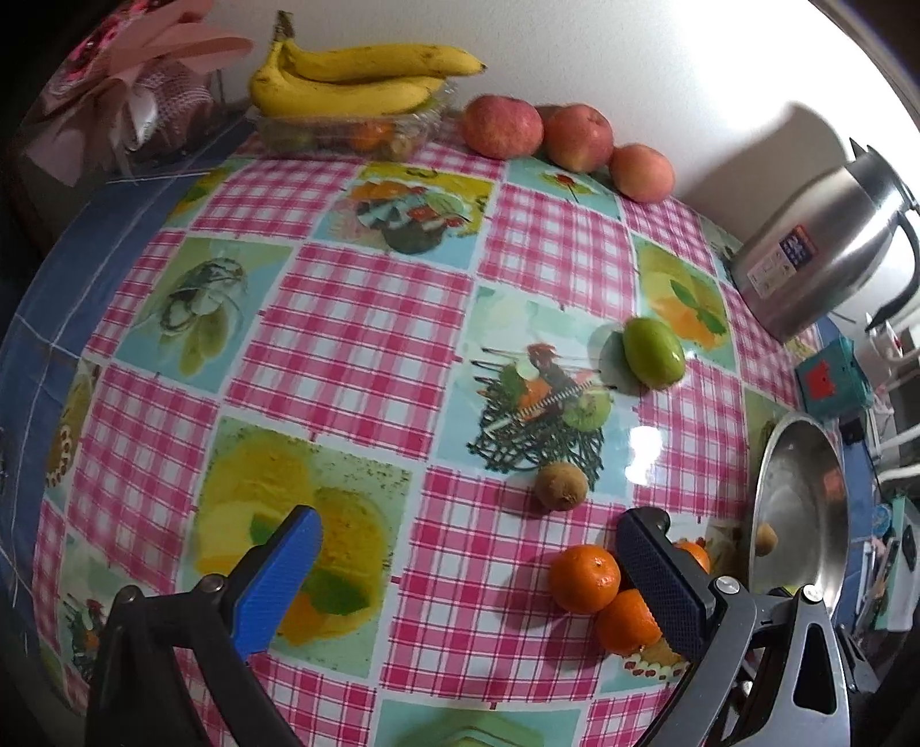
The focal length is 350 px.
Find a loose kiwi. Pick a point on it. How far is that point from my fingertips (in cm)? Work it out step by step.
Where the fingertips would meet: at (465, 496), depth ≈ 13.1 cm
Loose kiwi: at (561, 486), depth ≈ 16.4 cm
Forward = object depth - fingertip depth = 16.4 - 13.1 = 3.3 cm
Right of the fingertips ≈ 4.7 cm
Down from the fingertips ≈ 0.5 cm
Straight-line distance = √(forward² + right² + down²) = √(3.3² + 4.7² + 0.5²) = 5.8 cm
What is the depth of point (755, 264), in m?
0.26
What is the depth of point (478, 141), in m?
0.26
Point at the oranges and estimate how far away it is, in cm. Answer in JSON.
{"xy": [585, 578], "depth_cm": 14.3}
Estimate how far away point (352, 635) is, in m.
0.14
